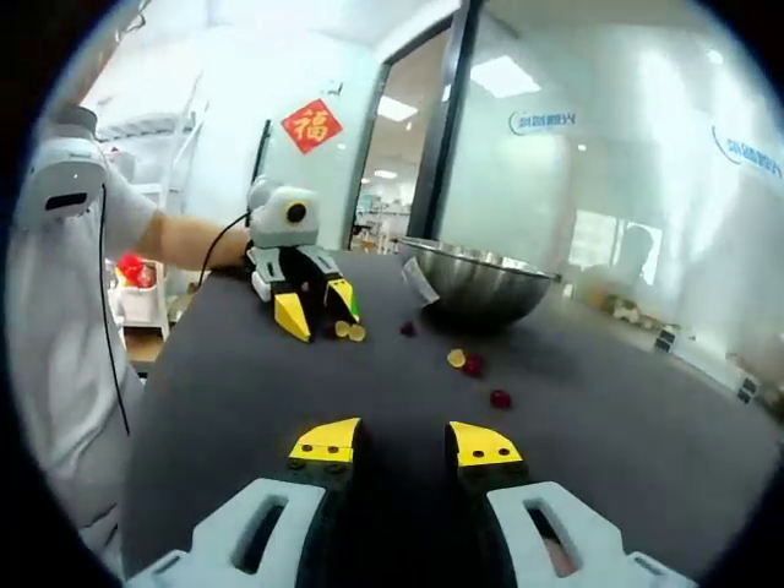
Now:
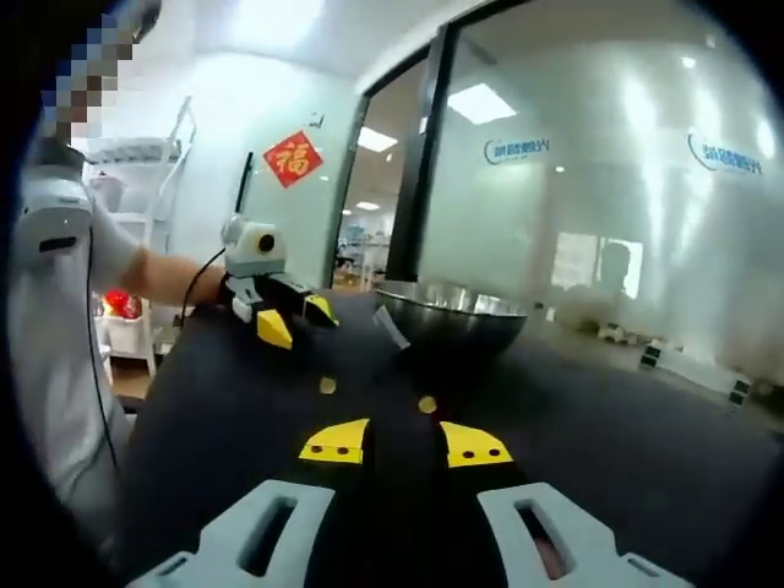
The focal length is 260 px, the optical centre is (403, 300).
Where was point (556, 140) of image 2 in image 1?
[581, 116]
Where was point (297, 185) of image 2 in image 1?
[315, 152]
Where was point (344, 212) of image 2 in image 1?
[362, 180]
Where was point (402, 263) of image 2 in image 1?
[424, 228]
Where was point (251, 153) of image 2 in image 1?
[269, 121]
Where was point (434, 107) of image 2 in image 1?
[457, 76]
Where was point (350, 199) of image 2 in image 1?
[369, 166]
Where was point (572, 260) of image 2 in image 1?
[591, 240]
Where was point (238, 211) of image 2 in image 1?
[256, 177]
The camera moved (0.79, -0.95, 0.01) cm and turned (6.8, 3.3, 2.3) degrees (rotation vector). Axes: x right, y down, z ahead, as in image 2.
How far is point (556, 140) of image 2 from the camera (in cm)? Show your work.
Match in image 1: (581, 116)
Lens distortion: too large to triangulate
Depth ≈ 52.5 cm
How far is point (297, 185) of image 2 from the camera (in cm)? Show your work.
Match in image 1: (315, 152)
Lens distortion: too large to triangulate
Depth ≈ 160.7 cm
